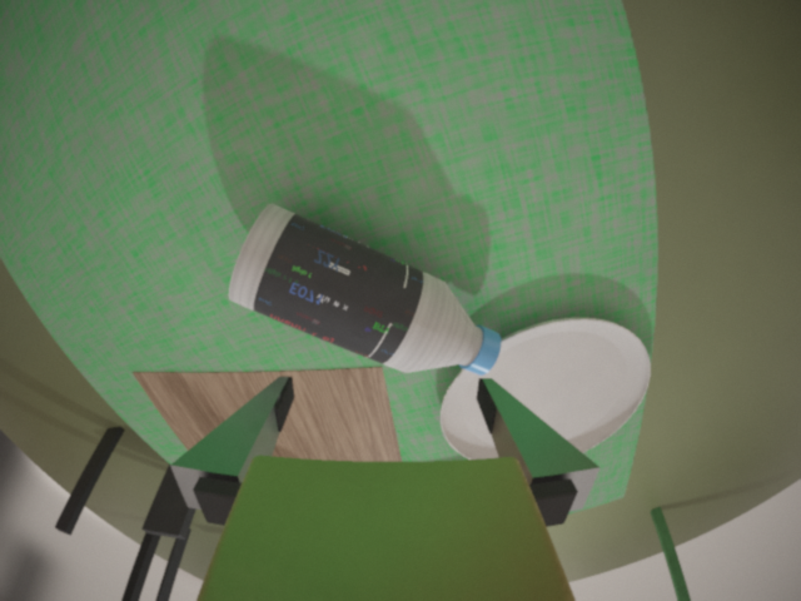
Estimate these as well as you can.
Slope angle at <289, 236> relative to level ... 64 deg
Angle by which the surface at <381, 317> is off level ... 25 deg
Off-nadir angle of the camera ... 33 deg
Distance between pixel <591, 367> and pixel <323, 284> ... 0.23m
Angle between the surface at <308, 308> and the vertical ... 86 deg
